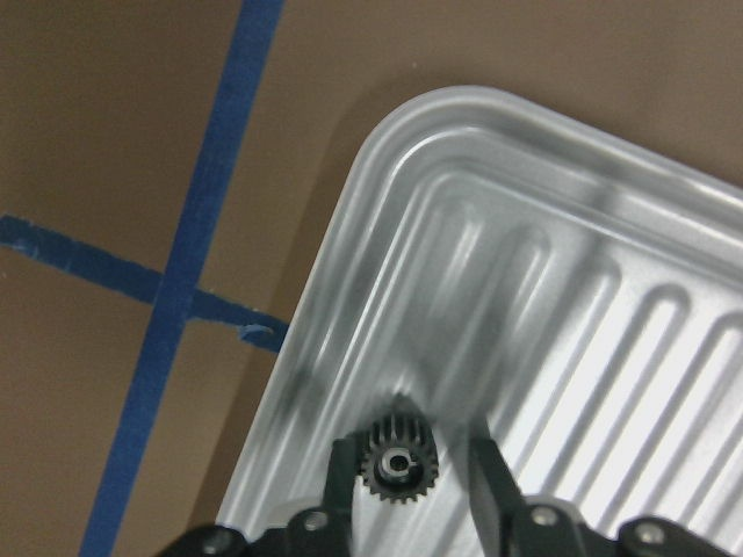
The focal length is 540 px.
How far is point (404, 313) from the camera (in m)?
0.14
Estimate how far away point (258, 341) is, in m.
0.15
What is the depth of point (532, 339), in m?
0.14
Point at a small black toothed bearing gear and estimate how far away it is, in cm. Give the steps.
Pixel: (401, 458)
Opposite edges: (399, 413), (399, 500)
Size in pixels = 500 - 413 = 87 px
Physical size ≈ 2.2 cm
Depth = focal length × physical size / size in pixels = 540 × 2.2 / 87 = 13.7 cm
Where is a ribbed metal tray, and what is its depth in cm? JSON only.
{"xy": [527, 273], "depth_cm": 14.1}
